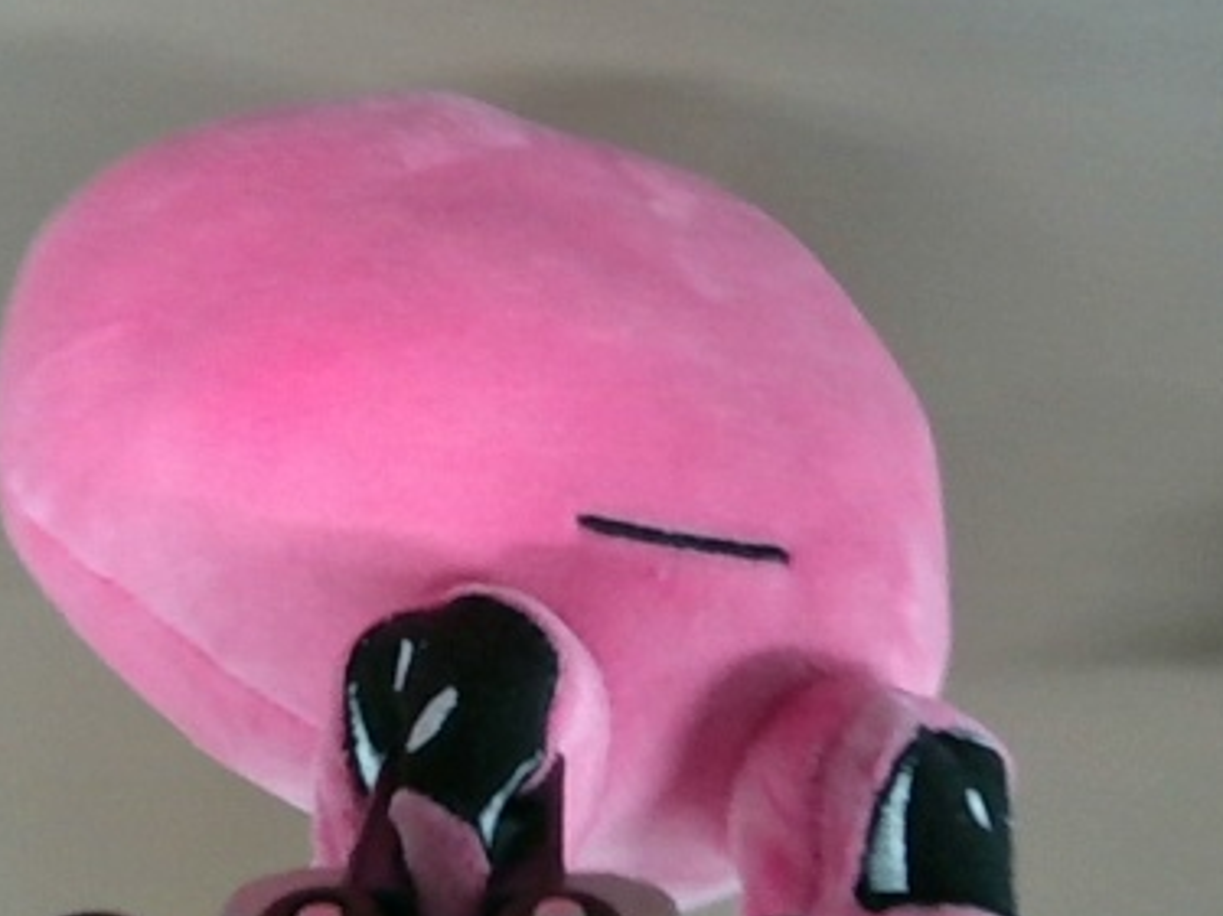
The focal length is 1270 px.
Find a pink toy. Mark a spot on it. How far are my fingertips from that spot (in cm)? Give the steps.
Where the fingertips would meet: at (469, 870), depth ≈ 16.4 cm
Pink toy: at (383, 379), depth ≈ 18.4 cm
Ahead = object depth − fingertip depth = 18.4 − 16.4 = 2.0 cm
Right of the fingertips ≈ -1.4 cm
Down from the fingertips ≈ -6.4 cm
Total distance = √(ahead² + right² + down²) = √(2.0² + (-1.4)² + (-6.4)²) = 6.8 cm
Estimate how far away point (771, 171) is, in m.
0.39
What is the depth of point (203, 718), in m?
0.18
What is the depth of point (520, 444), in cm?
18.0
